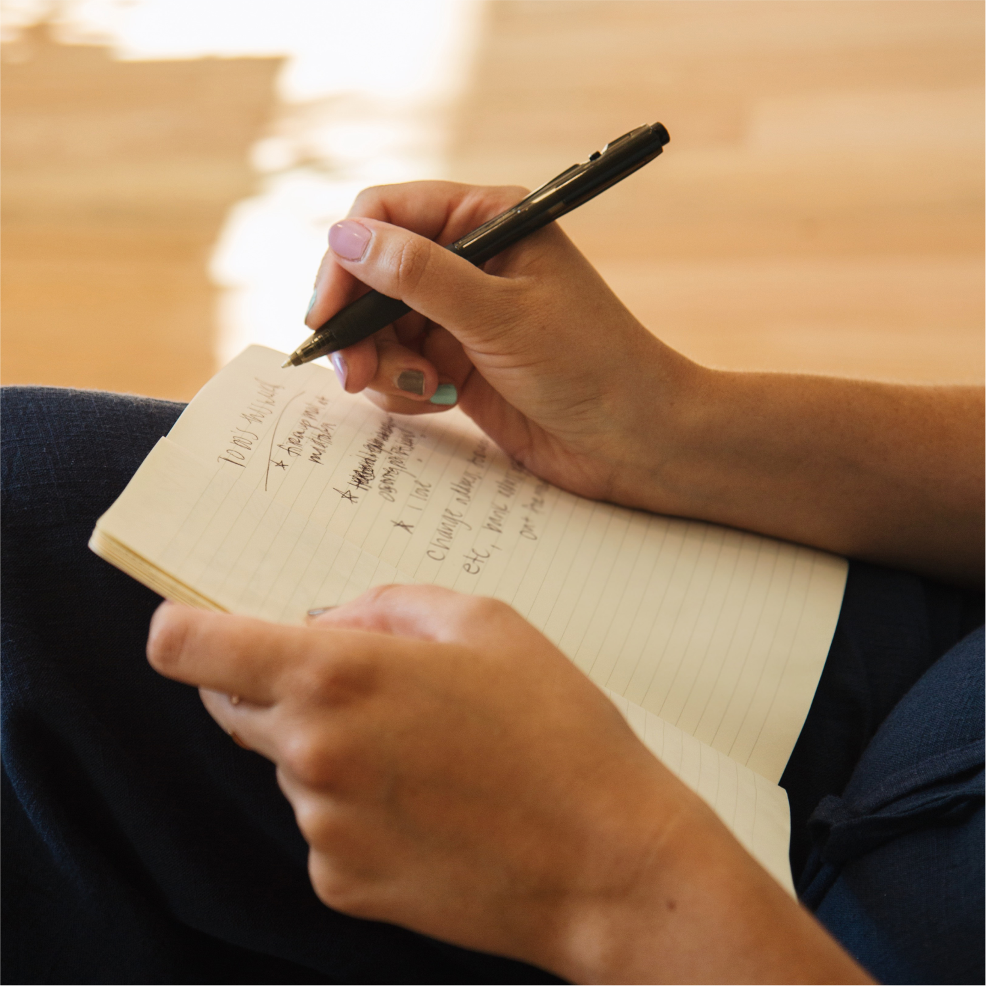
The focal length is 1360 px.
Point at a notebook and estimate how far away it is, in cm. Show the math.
Pixel: (504, 535)
Endpoints: (161, 441), (812, 689)
Size in the image = √((812 − 161)² + (689 − 441)²) = 697 px
Real size ≈ 19.8 cm
Distance = focal length × real size / size in the image = 1360 × 19.8 / 697 = 38.6 cm
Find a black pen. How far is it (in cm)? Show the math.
Pixel: (497, 236)
Endpoints: (287, 366), (665, 132)
Size in the image = √((665 − 287)² + (366 − 132)²) = 445 px
Real size ≈ 13.4 cm
Distance = focal length × real size / size in the image = 1360 × 13.4 / 445 = 41.0 cm
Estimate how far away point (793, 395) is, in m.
0.417
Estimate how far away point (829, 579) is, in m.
0.413
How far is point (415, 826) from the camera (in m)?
0.303
